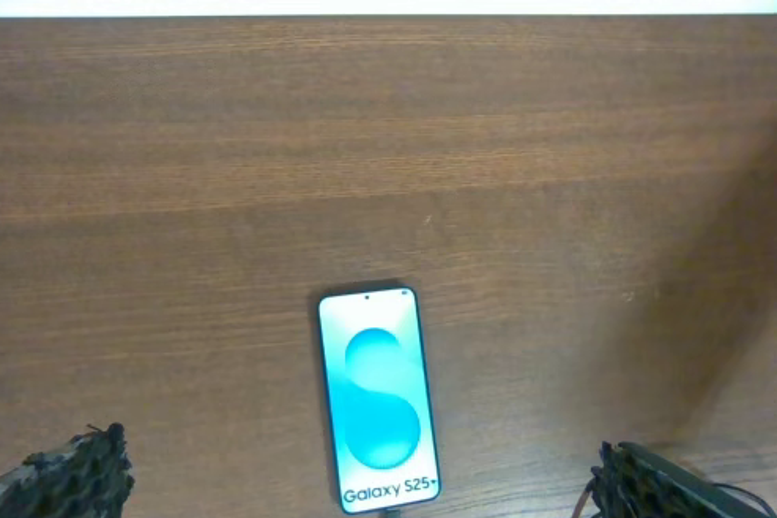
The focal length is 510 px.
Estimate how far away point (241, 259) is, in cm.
37.6
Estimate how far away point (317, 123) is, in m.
0.40
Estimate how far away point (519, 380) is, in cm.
40.6
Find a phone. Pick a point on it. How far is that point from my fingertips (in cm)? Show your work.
Where the fingertips would meet: pixel (366, 465), depth ≈ 9.5 cm
Phone: pixel (368, 320), depth ≈ 37.7 cm
Forward = object depth - fingertip depth = 37.7 - 9.5 = 28.2 cm
Right of the fingertips ≈ -0.2 cm
Down from the fingertips ≈ -0.7 cm
Total distance = √(forward² + right² + down²) = √(28.2² + (-0.2)² + (-0.7)²) = 28.2 cm
